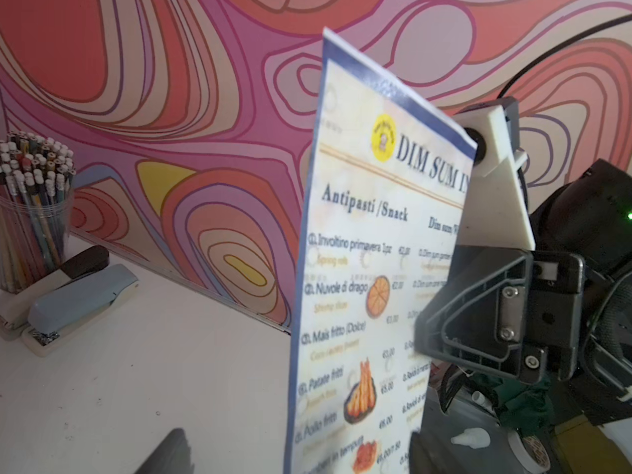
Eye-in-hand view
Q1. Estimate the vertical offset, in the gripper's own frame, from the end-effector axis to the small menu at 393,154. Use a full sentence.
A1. For the arm to point straight at the small menu at 393,154, its up/down shift in the tool frame is 65 millimeters up.

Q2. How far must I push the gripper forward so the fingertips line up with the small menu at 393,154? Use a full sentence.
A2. The axial distance from the jaws to the small menu at 393,154 is 59 millimeters.

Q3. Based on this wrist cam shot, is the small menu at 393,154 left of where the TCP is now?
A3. No

